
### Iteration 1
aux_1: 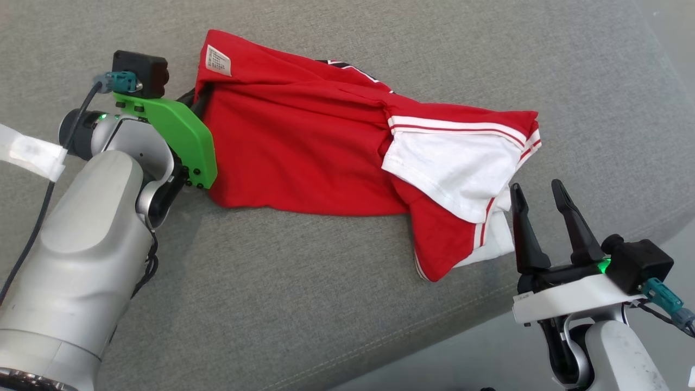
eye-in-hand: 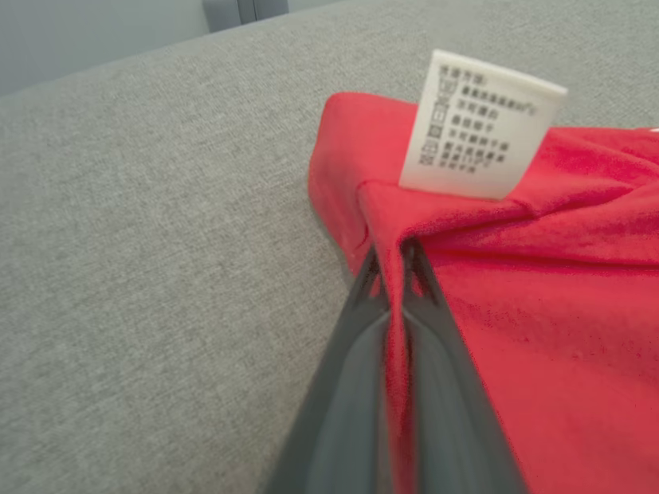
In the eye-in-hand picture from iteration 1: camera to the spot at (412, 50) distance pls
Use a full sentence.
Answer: From the lens, the spot at (412, 50) is about 210 millimetres away.
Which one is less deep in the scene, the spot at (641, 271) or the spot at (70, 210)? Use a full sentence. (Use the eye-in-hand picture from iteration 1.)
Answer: Of the spot at (641, 271) and the spot at (70, 210), the lower depth value goes to the spot at (641, 271).

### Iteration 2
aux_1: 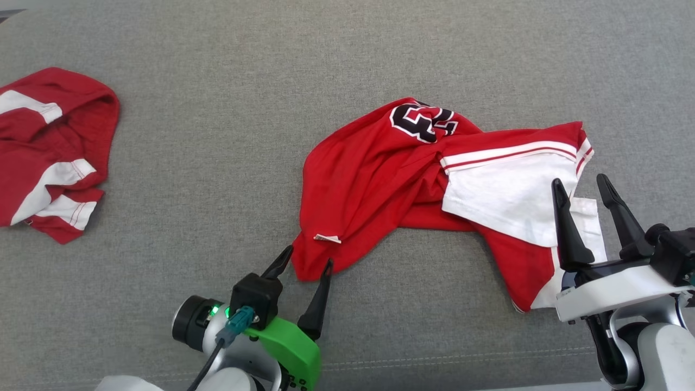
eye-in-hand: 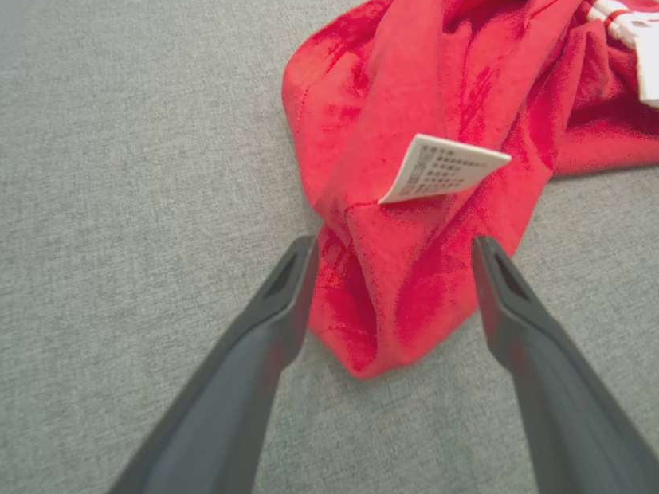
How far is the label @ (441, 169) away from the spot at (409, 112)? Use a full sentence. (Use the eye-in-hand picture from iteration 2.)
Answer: The straight-line distance between the label @ (441, 169) and the spot at (409, 112) is 33 millimetres.
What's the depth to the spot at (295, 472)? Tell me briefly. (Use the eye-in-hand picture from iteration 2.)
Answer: The spot at (295, 472) sits 127 millimetres from the camera.
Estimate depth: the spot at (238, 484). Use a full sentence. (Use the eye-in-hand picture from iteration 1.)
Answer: From the lens, the spot at (238, 484) is about 112 millimetres away.
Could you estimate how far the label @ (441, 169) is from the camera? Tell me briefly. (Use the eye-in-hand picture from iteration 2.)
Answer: The label @ (441, 169) sits 100 millimetres from the camera.
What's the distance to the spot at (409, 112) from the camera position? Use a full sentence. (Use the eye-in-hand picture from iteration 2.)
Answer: The distance from the camera to the spot at (409, 112) is 123 millimetres.
